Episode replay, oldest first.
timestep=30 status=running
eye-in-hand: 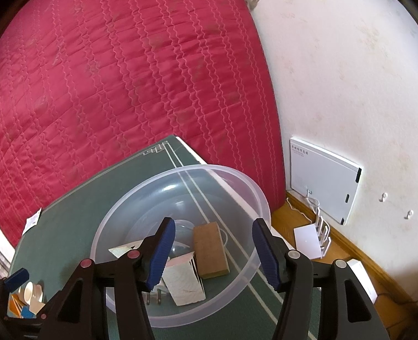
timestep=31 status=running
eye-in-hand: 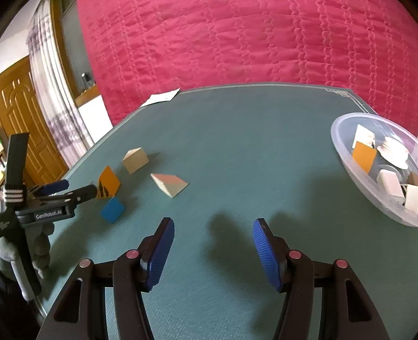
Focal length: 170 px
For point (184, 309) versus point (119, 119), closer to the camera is point (184, 309).
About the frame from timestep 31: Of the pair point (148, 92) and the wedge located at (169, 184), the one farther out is point (148, 92).
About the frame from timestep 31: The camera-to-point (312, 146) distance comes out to 8.2 in.
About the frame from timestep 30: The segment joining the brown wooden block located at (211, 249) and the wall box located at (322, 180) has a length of 28.6 in.
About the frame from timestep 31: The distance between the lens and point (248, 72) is 20.6 in.
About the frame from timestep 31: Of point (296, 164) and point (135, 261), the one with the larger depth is point (296, 164).
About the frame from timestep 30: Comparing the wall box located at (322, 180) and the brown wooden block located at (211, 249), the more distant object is the wall box.
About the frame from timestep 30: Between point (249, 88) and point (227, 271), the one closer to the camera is point (227, 271).
